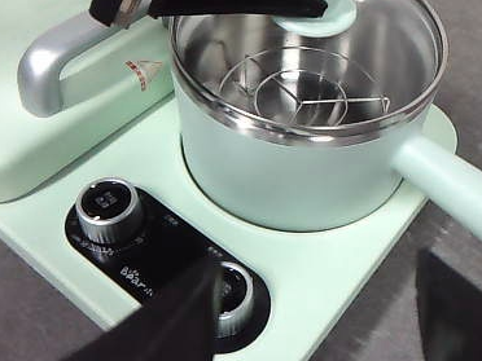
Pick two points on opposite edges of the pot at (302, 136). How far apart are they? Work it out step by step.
Actual size ≈ 14.2 cm
Edges: (220, 206), (436, 91)
Size in the image = sqrt((436 - 220)^2 + (206 - 91)^2) = 245 px
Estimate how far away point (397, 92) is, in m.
0.354
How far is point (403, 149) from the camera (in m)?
0.318
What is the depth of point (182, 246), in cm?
32.8
